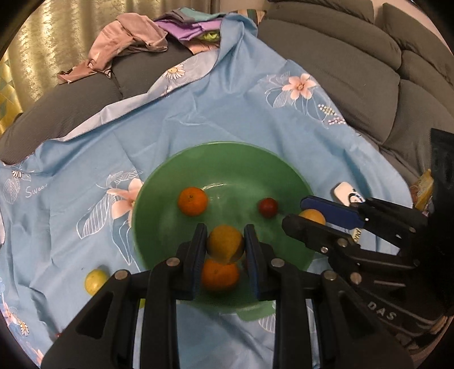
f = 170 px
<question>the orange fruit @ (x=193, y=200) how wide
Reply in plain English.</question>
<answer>My estimate is 4.1cm.</answer>
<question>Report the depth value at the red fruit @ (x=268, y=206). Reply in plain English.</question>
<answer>Maybe 23.9cm.</answer>
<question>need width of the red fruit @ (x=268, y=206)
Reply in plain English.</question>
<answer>Roughly 2.8cm.</answer>
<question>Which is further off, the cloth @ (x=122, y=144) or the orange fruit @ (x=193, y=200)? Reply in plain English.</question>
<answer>Probably the cloth.</answer>
